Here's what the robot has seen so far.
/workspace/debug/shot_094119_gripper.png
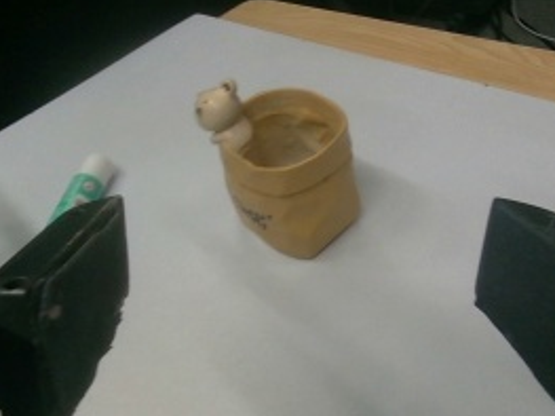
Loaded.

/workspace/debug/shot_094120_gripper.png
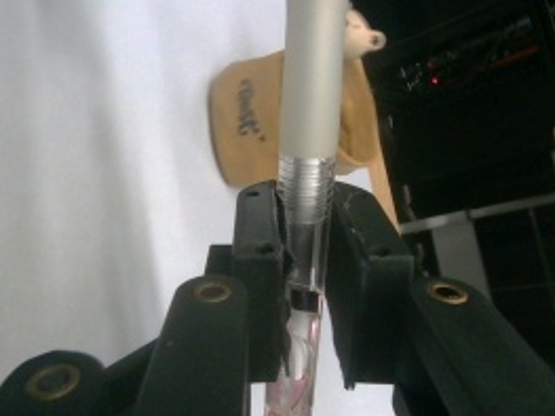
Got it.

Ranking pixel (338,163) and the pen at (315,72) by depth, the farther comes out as pixel (338,163).
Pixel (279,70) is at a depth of 24.3 cm.
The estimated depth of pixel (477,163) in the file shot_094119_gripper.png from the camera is 31.0 cm.
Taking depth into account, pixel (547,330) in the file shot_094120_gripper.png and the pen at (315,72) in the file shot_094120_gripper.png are 190.0 cm apart.
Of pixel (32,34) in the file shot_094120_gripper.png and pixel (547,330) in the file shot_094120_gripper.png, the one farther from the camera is pixel (547,330) in the file shot_094120_gripper.png.
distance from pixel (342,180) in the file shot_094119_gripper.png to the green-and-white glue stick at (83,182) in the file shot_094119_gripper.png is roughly 20.9 cm
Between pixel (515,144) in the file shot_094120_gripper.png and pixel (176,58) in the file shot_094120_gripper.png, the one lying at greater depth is pixel (515,144) in the file shot_094120_gripper.png.
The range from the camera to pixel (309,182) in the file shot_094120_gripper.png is 9.3 cm.
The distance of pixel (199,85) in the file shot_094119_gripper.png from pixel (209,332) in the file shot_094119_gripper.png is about 28.6 cm.
